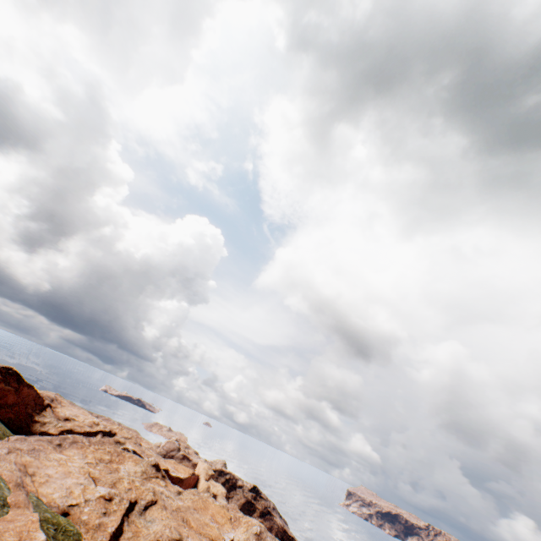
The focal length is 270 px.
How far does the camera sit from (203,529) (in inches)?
1656

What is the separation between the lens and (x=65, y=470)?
3847 centimetres

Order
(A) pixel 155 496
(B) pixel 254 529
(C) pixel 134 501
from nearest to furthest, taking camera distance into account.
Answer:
(C) pixel 134 501 → (A) pixel 155 496 → (B) pixel 254 529

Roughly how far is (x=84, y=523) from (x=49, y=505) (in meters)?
4.45

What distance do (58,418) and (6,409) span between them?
17.7 meters

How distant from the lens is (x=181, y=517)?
4234 centimetres

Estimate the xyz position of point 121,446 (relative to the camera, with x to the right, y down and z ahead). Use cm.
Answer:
(-3308, 3907, 5997)

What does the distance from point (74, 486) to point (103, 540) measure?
964 centimetres

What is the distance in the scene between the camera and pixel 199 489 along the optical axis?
73125mm

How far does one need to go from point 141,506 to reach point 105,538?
896 centimetres

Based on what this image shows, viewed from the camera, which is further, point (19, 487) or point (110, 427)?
point (110, 427)

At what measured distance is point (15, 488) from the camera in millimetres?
28688

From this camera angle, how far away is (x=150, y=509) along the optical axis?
39.0m

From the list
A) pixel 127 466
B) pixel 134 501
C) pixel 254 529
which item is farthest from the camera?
pixel 254 529

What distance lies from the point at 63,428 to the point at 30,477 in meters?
33.2

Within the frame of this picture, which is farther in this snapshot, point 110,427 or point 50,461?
point 110,427

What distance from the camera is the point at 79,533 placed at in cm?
2944

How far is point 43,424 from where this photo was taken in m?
57.8

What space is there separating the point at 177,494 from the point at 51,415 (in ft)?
122

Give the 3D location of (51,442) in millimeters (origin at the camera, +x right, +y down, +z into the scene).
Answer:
(-37633, 29511, 46406)

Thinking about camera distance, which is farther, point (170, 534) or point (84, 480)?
point (84, 480)

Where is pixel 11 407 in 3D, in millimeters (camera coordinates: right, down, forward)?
(-49806, 26406, 52000)

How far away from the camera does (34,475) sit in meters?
34.3
